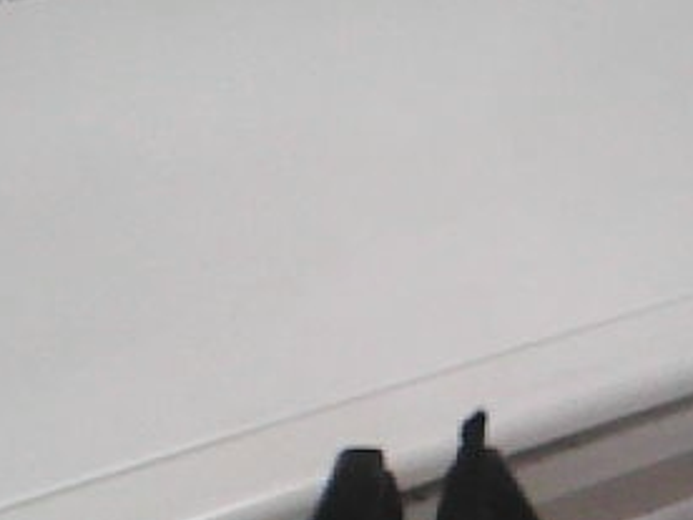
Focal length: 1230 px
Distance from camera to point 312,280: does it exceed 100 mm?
Yes.
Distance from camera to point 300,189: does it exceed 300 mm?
No.
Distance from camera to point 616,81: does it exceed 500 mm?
No.
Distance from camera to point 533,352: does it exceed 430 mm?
No.
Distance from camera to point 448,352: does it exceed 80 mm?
Yes.
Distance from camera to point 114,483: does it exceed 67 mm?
Yes.
